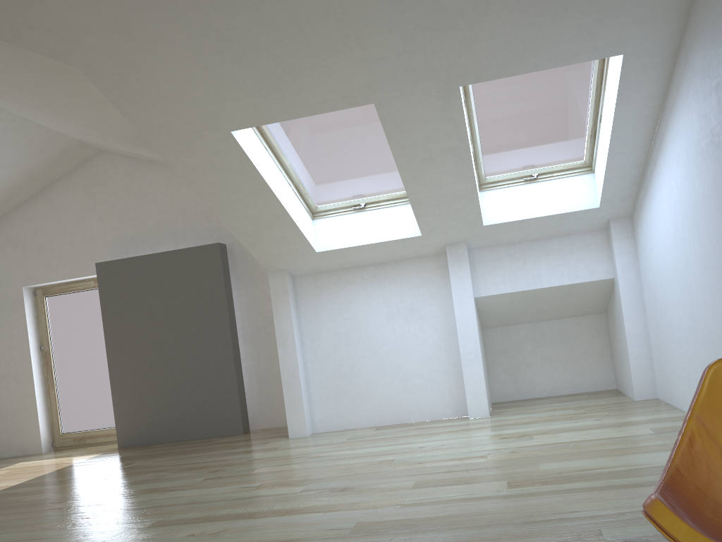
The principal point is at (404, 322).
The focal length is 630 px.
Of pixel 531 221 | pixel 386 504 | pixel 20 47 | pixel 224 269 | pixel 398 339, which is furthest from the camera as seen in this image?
pixel 224 269

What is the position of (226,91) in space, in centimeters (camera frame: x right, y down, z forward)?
(-116, -151, 407)

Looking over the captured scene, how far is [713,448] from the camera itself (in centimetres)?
164

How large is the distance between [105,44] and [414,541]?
3.28m

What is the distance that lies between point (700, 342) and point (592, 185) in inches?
77.1

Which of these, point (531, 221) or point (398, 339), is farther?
point (398, 339)

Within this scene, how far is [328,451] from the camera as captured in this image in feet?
17.5

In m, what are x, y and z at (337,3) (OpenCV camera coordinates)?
(-0.37, -1.79, 3.50)

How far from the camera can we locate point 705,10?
3.48 metres

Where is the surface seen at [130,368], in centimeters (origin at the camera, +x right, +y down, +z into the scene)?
(-326, 54, 746)

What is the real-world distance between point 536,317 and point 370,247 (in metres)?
2.05

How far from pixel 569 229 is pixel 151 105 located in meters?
3.80

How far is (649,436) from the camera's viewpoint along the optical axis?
4.22 metres

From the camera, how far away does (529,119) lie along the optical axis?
16.7 feet

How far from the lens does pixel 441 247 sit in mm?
6187

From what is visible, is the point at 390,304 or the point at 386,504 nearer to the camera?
the point at 386,504

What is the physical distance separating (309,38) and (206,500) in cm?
296

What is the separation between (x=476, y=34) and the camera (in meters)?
3.77

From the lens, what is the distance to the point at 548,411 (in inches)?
233

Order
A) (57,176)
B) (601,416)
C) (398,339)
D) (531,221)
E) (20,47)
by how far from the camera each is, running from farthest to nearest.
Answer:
(57,176) > (398,339) > (531,221) > (601,416) > (20,47)

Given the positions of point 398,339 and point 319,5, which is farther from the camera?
point 398,339

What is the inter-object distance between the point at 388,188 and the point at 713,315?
3074 millimetres

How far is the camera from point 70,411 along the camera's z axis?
26.8 ft
